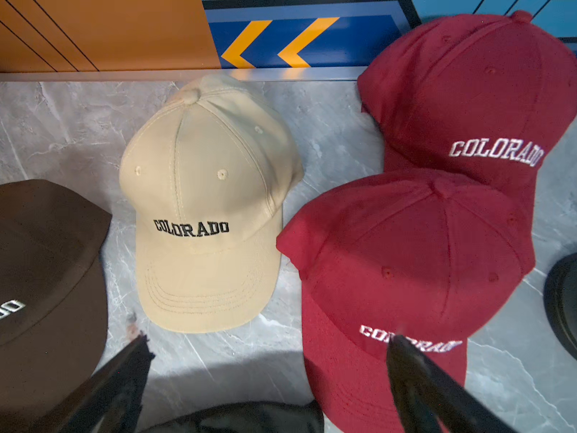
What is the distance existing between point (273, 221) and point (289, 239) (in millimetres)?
49

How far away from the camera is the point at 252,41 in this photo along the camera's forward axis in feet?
1.077

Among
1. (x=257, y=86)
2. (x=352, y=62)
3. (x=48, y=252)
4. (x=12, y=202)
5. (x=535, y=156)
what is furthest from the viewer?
(x=352, y=62)

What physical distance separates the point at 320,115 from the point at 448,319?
254 mm

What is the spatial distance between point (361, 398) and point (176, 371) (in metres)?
0.190

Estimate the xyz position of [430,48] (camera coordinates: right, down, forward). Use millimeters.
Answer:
(139, -156, 250)

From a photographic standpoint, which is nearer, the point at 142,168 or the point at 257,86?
the point at 142,168

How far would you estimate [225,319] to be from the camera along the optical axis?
0.867 ft

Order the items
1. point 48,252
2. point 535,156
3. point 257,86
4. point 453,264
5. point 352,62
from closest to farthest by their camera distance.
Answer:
point 453,264 < point 48,252 < point 535,156 < point 257,86 < point 352,62

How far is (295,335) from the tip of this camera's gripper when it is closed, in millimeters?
187

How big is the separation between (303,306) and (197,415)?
0.440ft

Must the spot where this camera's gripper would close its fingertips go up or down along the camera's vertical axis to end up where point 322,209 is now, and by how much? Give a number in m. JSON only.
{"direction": "up", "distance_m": 0.055}

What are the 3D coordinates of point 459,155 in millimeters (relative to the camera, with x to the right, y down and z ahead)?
(164, -56, 249)

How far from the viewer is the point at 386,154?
0.308 meters

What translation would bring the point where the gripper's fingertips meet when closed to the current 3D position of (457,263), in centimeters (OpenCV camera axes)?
(12.0, -2.0, 7.8)

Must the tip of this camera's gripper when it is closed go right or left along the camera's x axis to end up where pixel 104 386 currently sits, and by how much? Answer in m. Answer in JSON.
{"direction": "left", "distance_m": 0.046}

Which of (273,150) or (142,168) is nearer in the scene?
(142,168)

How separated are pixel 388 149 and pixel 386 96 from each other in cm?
5.7

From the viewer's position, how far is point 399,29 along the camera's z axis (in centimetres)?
32.1

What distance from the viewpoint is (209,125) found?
0.678 feet

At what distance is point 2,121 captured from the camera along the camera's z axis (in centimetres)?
32.2

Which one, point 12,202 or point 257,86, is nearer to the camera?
point 12,202

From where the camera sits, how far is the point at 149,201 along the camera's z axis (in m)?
0.220

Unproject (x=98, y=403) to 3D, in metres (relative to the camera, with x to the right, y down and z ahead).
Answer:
(-0.054, 0.049, 0.065)

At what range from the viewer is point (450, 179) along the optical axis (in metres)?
0.196

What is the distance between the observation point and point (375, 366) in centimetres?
23.3

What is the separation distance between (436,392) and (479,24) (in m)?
0.301
